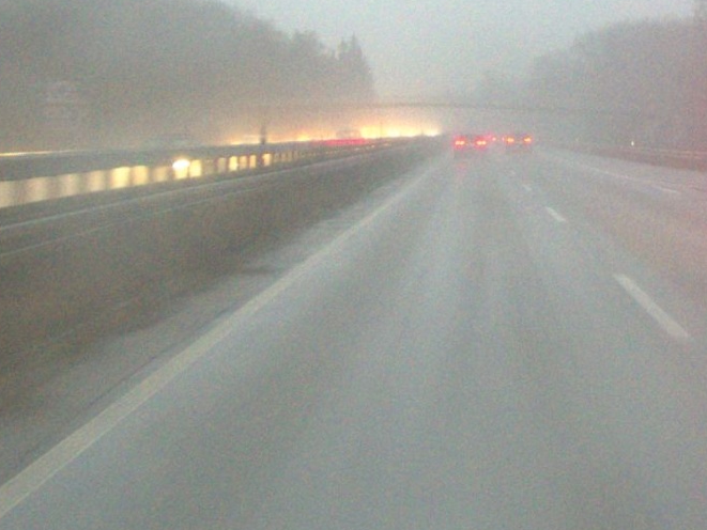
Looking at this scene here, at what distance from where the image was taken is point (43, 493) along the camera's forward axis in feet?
25.0

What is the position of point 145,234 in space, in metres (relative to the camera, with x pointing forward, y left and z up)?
(17.21, 2.02, 0.29)

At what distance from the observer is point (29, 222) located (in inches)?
638

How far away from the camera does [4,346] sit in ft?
35.3

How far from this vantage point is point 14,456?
8.49 m

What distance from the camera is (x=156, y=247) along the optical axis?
17.2 metres

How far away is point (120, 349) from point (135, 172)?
9.14 m

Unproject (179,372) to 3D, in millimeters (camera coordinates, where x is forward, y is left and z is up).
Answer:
(11320, 1105, -645)

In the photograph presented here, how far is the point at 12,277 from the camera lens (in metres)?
13.7

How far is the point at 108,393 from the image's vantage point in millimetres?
10337

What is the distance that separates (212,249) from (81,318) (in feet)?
17.0

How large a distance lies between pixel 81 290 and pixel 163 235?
4345 mm

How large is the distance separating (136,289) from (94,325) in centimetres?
222

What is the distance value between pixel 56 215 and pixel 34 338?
255 inches

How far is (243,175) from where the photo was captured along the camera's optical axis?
31147 millimetres

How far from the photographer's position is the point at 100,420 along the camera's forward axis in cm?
927

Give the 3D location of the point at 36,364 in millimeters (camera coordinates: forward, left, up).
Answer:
(11346, 2005, -594)
